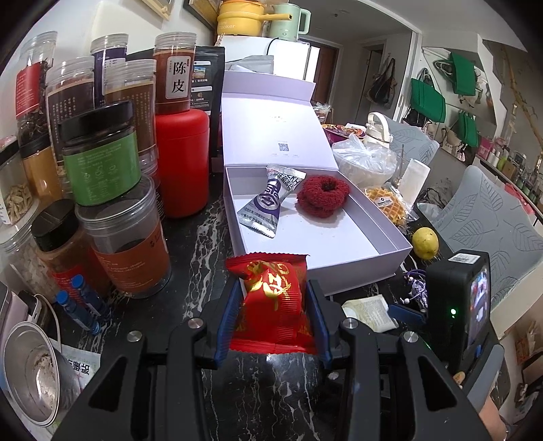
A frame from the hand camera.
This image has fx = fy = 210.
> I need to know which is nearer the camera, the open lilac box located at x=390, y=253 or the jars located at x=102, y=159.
the jars
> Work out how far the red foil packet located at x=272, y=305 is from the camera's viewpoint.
0.092 m
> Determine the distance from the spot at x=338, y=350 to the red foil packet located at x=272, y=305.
0.037 m
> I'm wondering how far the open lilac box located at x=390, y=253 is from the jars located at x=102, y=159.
0.298 m
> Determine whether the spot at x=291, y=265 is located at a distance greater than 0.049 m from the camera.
yes
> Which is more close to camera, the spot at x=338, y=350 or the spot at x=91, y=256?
the spot at x=338, y=350
